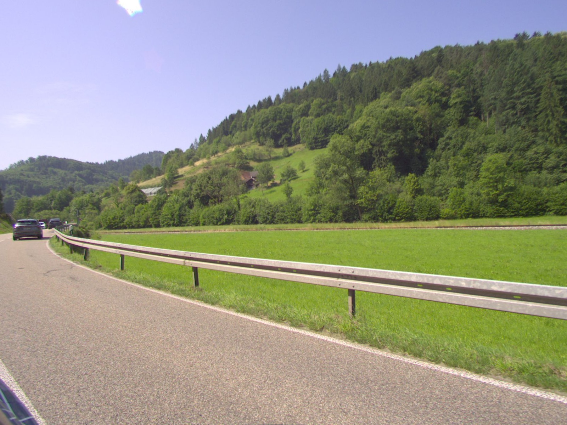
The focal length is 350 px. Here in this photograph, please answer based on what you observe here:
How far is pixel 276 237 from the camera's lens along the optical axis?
5157cm

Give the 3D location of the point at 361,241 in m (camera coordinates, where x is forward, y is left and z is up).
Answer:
(39.59, -8.67, -3.12)

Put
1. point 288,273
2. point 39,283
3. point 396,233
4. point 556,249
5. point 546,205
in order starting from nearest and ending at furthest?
point 39,283 < point 288,273 < point 556,249 < point 396,233 < point 546,205

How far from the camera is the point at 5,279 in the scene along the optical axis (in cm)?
930

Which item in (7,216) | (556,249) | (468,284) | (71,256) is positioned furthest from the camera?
(7,216)

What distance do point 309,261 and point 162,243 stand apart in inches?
1378

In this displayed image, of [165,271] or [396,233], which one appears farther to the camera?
[396,233]

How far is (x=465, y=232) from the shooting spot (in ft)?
140

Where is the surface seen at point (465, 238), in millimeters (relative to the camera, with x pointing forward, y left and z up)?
(36172, -18423, -2517)

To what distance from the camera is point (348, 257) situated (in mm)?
28644

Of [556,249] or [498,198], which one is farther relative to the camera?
[498,198]

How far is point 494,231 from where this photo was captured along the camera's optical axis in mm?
42162

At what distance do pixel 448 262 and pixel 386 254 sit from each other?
6.34 metres

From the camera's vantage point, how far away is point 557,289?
52.8 ft

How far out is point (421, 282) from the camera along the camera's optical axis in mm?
19147

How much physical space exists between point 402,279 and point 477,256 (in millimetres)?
8808

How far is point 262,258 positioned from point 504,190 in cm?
6843

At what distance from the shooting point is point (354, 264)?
2566 centimetres

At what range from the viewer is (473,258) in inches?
961

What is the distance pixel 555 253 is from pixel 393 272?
12474 millimetres

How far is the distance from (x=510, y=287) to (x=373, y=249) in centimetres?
1514

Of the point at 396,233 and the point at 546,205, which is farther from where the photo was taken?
the point at 546,205

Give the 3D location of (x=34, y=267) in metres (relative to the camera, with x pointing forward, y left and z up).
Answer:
(11.85, 8.41, -1.81)
